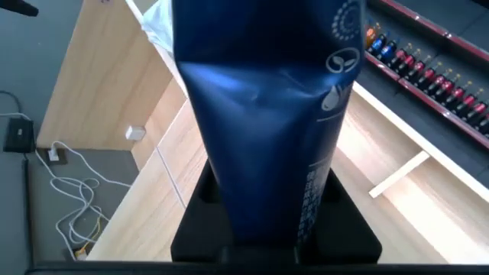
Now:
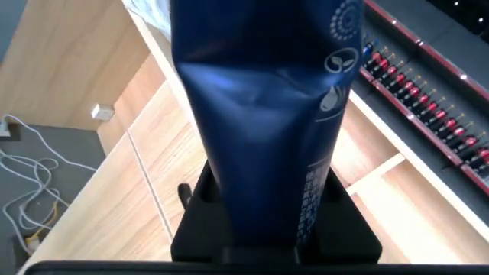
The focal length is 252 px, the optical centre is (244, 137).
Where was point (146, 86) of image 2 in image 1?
[173, 105]
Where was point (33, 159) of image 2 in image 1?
[78, 179]
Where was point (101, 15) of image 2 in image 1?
[130, 45]
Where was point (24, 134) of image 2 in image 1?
[70, 157]
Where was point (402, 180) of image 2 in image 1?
[431, 179]
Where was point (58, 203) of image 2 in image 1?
[100, 219]
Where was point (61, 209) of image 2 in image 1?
[103, 224]
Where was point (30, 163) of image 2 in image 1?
[76, 184]
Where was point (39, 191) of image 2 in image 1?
[84, 208]
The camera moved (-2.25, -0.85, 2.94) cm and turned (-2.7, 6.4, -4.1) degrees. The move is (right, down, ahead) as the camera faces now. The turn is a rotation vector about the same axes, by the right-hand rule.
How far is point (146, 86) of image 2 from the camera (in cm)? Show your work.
In image 1: (173, 105)
Lens distortion: small
Without the rotation = (173, 105) rotated by (2.7, -6.4, 4.1) degrees = (144, 85)
Shift in x = 144 − 146 = -2 px, too small to triangulate
Depth by eye ≈ 132.4 cm
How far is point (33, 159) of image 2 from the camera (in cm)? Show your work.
In image 1: (78, 179)
Lens distortion: small
Without the rotation = (78, 179) rotated by (2.7, -6.4, 4.1) degrees = (33, 156)
Shift in y = 156 − 159 = -3 px, too small to triangulate
Depth by eye ≈ 121.6 cm
